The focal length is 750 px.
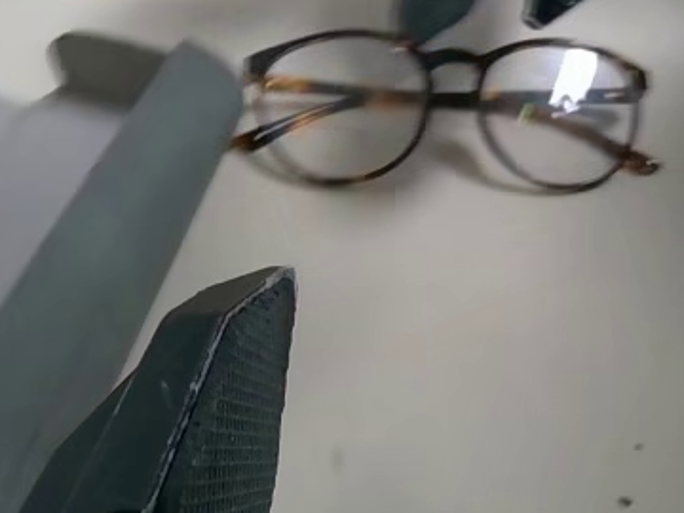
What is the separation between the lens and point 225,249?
185mm

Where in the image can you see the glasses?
[341, 122]

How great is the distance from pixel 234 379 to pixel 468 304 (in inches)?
4.04

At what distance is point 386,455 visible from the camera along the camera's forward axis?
148 mm

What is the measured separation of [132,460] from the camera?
0.210 feet

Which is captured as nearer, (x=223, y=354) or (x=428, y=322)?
(x=223, y=354)

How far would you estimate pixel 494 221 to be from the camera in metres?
0.190

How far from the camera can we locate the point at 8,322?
0.549ft

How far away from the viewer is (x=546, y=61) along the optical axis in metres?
0.231

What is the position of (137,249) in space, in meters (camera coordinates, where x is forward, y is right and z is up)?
(0.182, -0.047, 0.002)

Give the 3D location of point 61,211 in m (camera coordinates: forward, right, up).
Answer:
(0.196, -0.070, 0.011)

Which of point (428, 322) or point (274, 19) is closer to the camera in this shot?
point (428, 322)

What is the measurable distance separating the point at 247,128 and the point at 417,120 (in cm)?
4.8

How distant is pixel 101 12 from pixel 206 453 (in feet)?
0.742

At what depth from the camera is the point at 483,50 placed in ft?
0.774

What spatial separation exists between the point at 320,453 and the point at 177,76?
11.3 cm

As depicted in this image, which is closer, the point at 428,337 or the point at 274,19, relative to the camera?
the point at 428,337

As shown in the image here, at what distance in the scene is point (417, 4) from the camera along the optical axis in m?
0.211
